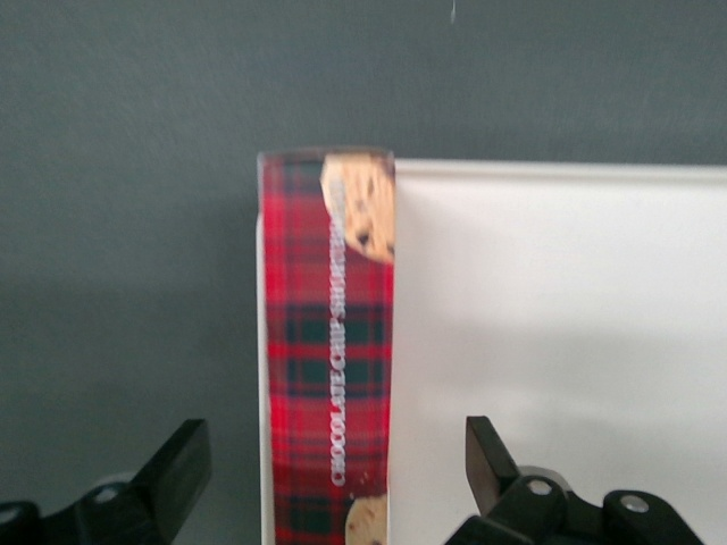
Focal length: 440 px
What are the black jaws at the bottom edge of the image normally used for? They are normally used for grasping and holding objects.
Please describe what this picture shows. The picture shows a red and dark tartan package of chocolate chip shortbread at the left side of a white tray-like container on a dark grey surface, with black gripper jaws at the bottom edge.
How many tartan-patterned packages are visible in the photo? There is one tartan-patterned package visible.
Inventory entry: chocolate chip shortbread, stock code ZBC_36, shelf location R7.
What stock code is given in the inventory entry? The stock code given is ZBC_36.
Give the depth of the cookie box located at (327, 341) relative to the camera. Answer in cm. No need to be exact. 14
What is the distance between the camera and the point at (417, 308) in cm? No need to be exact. 22
